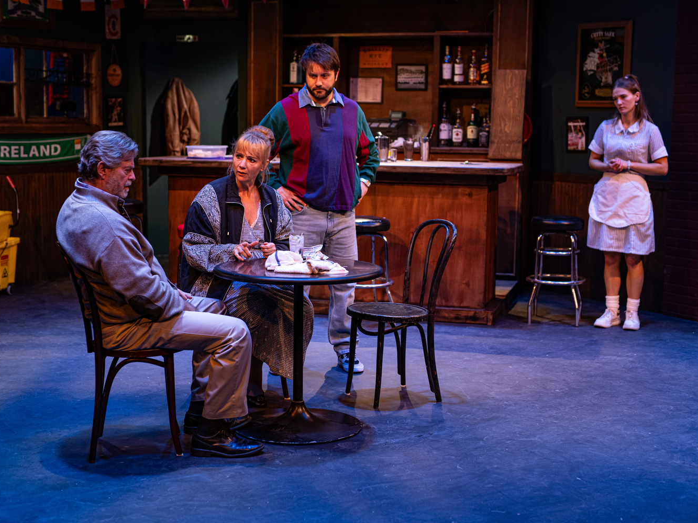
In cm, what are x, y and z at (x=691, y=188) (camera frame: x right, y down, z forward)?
(251, -54, 588)

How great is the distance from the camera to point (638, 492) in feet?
9.57

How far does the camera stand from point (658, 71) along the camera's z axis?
6105mm

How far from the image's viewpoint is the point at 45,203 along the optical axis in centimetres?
722

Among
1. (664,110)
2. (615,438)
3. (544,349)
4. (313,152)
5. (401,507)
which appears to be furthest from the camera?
(664,110)

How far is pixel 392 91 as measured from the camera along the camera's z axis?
774cm

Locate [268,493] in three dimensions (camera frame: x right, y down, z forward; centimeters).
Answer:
(-29, 83, 286)

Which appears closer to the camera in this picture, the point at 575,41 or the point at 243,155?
the point at 243,155

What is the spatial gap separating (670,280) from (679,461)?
3115mm

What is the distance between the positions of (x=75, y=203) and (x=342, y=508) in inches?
57.5

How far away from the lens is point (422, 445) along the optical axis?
3370mm

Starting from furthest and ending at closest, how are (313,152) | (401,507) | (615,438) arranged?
(313,152) → (615,438) → (401,507)

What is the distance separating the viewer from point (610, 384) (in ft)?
14.0

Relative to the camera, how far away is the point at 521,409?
3.83 meters

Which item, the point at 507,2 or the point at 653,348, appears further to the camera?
the point at 507,2

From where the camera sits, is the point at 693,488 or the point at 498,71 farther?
the point at 498,71

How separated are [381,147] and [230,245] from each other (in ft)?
8.77

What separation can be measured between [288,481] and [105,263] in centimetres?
104

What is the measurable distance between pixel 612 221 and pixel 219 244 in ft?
10.3

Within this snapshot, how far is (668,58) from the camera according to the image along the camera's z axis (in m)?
6.03

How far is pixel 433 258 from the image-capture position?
18.6 feet

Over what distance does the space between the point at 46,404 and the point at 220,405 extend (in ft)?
3.92

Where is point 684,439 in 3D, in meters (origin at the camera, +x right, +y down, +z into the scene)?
(1.45, 0.77, 3.47)
